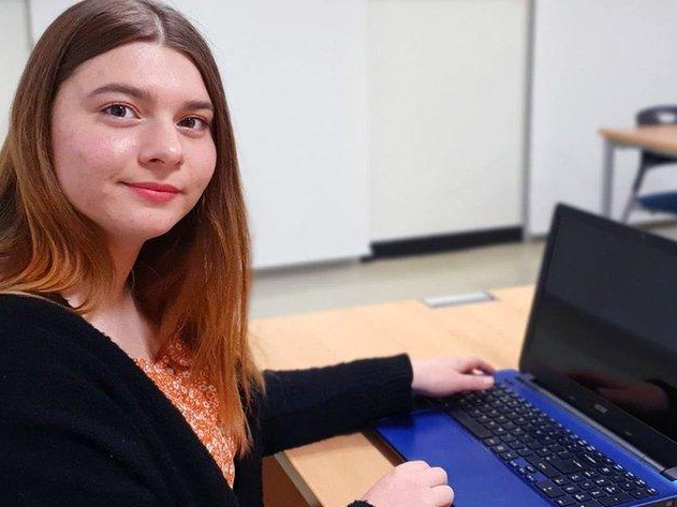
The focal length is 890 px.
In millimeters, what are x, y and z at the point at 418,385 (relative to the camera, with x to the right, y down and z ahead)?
(118, 193, 1305)

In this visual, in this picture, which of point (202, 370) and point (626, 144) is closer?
point (202, 370)

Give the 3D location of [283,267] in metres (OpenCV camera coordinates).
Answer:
(-0.27, 0.07, 4.49)

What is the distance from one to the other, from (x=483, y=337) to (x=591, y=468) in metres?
0.53

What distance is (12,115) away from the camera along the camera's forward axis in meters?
0.96

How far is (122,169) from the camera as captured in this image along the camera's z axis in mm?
923

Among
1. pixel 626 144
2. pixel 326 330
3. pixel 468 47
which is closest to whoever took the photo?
pixel 326 330

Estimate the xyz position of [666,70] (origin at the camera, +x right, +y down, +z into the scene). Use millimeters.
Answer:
(1867, -1043, 5019)

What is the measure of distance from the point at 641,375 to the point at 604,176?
9.85 ft

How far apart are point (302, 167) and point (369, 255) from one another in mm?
624

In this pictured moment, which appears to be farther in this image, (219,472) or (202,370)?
(202,370)

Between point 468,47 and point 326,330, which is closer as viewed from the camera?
point 326,330

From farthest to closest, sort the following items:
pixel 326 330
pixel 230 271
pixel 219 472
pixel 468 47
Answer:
pixel 468 47
pixel 326 330
pixel 230 271
pixel 219 472

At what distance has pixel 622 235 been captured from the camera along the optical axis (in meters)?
1.22

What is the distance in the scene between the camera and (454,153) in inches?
184

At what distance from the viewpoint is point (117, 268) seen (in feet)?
3.44

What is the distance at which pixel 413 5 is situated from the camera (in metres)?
4.38

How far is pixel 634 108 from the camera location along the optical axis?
16.4 ft

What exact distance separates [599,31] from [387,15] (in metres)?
1.24

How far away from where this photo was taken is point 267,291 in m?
4.21

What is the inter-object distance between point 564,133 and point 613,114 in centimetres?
34

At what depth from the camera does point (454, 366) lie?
1331 mm

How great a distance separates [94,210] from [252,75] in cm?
323
